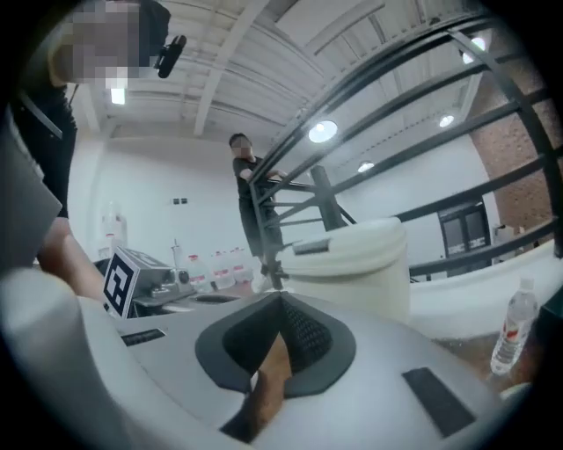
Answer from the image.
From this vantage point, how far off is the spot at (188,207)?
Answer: approximately 2.10 m
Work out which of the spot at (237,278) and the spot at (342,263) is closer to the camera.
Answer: the spot at (342,263)
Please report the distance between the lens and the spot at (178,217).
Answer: approximately 1.96 m
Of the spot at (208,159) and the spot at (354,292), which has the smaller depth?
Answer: the spot at (354,292)
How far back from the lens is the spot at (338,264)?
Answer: approximately 0.18 m
